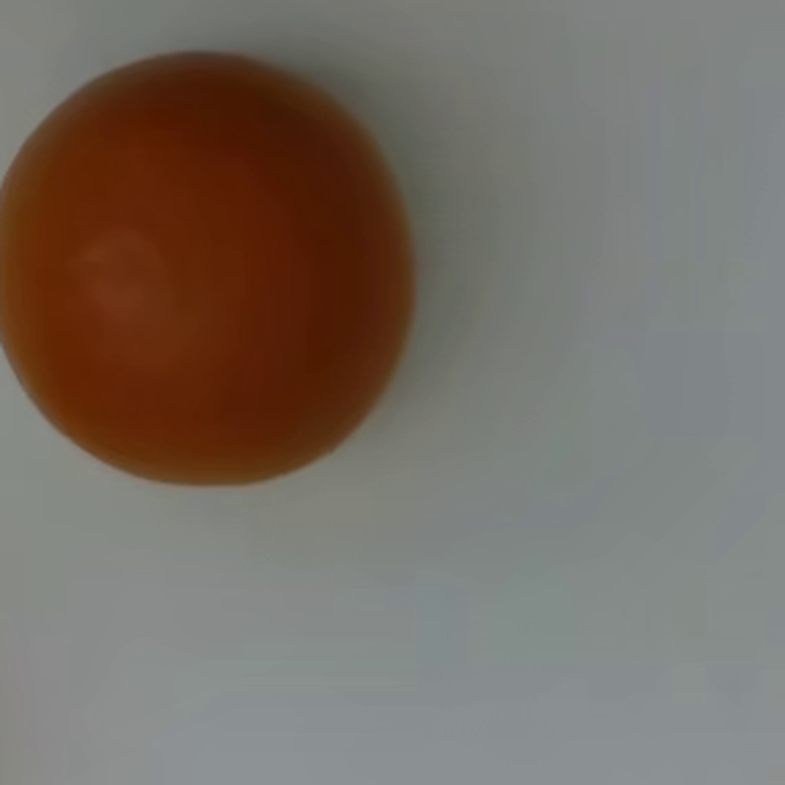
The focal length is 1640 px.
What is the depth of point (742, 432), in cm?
27.5
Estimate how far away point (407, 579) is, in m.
0.280
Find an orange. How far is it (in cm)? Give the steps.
Pixel: (203, 249)
Edge pixels: (201, 55), (201, 481)
Span in pixels = 481 - 55 = 426 px
Actual span ≈ 6.5 cm
Depth = focal length × actual span / span in pixels = 1640 × 6.5 / 426 = 25.0 cm
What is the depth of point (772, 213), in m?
0.274
